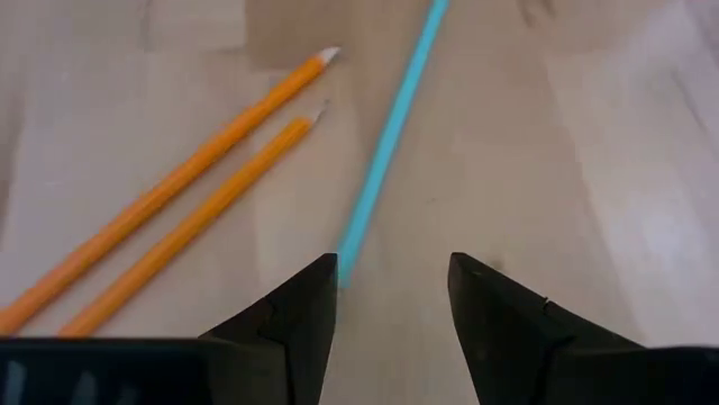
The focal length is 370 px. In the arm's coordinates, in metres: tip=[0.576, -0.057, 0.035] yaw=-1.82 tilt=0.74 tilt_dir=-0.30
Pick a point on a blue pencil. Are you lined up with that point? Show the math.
Blue pencil: pixel (351, 245)
Where the gripper would land if lowered straight down: (386, 286)
Gap right in the image ≈ -0.014 m
Gap up in the image ≈ 0.014 m
Image right, in the arm's axes = (cos(yaw), sin(yaw)) = (cos(-1.82), sin(-1.82)) = (-0.247, -0.969)
Image up, in the arm's axes = (-sin(yaw), cos(yaw)) = (0.969, -0.247)
Move = gap right × image right + gap up × image up = -0.014 × (-0.247, -0.969) + 0.014 × (0.969, -0.247) = (0.017, 0.010) m
Goal = tip + move = (0.576, -0.057) + (0.017, 0.010) = (0.593, -0.047) m
Length of the move = √(0.017² + 0.010²) = 0.01972 m
Lined up (within 0.02 m)? 0.01972 < 0.02, so yes
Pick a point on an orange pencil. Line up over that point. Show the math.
Orange pencil: pixel (93, 249)
Where the gripper would land if lowered straight down: (386, 286)
Gap right in the image ≈ -0.107 m
Gap up in the image ≈ 0.011 m
Image right, in the arm's axes = (cos(yaw), sin(yaw)) = (cos(-1.82), sin(-1.82)) = (-0.247, -0.969)
Image up, in the arm's axes = (-sin(yaw), cos(yaw)) = (0.969, -0.247)
Move = gap right × image right + gap up × image up = -0.107 × (-0.247, -0.969) + 0.011 × (0.969, -0.247) = (0.037, 0.101) m
Goal = tip + move = (0.576, -0.057) + (0.037, 0.101) = (0.613, 0.044) m
Length of the move = √(0.037² + 0.101²) = 0.108 m
Lined up to begin with (within 0.02 m)? 0.108 ≥ 0.02, so no
